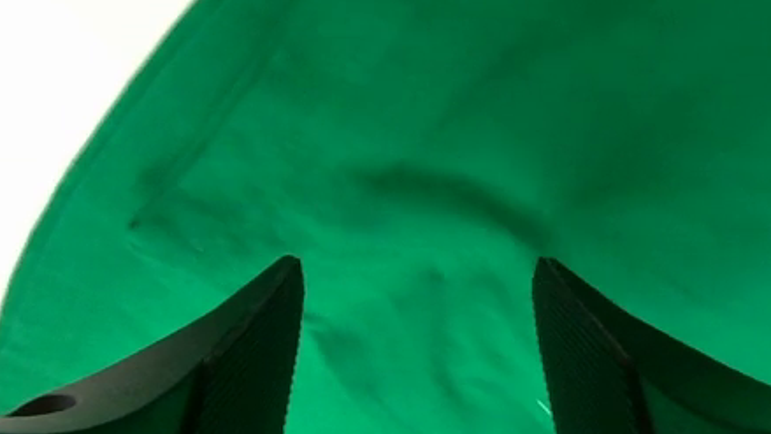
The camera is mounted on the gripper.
Give me the fingertip distance to the green cloth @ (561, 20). Measure in inches. Reply in plain English. Answer: Approximately 2.4 inches.
